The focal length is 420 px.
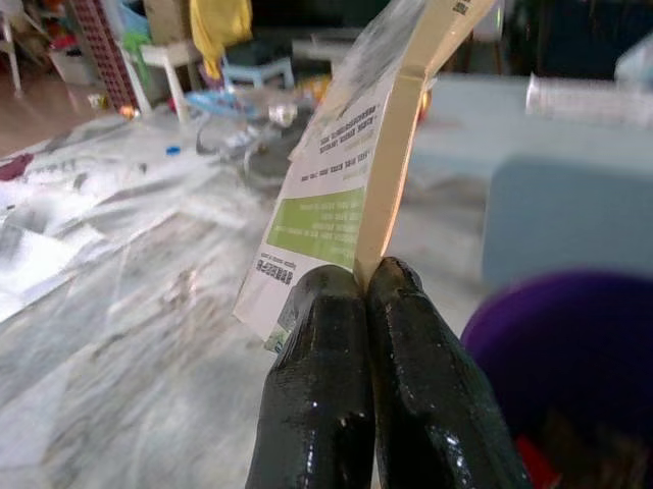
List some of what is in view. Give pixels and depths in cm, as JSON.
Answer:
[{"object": "green label", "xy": [332, 227], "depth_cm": 11.9}]

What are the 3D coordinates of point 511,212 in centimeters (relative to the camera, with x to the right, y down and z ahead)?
(21.3, -3.6, 48.5)

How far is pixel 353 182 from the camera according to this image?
0.11 m

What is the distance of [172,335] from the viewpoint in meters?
1.08

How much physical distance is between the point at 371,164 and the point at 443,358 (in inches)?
2.01

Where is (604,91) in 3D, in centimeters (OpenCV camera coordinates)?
(66.7, -36.8, 100.3)

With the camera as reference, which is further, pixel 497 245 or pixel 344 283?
pixel 497 245

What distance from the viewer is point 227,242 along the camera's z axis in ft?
4.47

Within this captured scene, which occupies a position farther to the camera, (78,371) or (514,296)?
(78,371)

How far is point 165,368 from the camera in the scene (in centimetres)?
100.1

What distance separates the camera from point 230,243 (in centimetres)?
135.7

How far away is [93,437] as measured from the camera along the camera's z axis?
88.3 centimetres

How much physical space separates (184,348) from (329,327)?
42.22 inches

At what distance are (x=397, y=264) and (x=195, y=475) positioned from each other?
89.4 cm

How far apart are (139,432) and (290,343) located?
98.8 cm

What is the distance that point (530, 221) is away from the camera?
0.48 meters

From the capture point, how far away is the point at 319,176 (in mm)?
150

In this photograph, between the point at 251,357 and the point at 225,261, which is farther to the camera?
the point at 225,261
